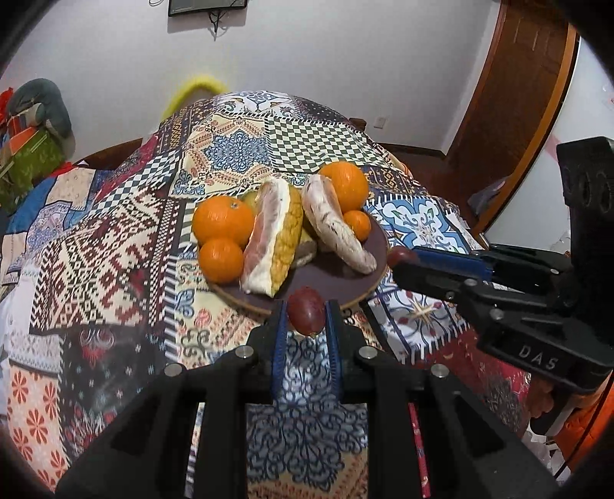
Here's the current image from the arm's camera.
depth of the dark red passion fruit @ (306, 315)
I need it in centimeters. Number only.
11

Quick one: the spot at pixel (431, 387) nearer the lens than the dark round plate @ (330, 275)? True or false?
true

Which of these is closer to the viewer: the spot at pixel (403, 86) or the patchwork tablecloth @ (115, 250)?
patchwork tablecloth @ (115, 250)

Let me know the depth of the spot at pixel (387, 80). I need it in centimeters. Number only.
128

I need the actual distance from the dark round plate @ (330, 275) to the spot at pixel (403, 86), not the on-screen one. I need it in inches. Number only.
71

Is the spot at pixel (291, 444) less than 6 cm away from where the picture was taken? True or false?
false

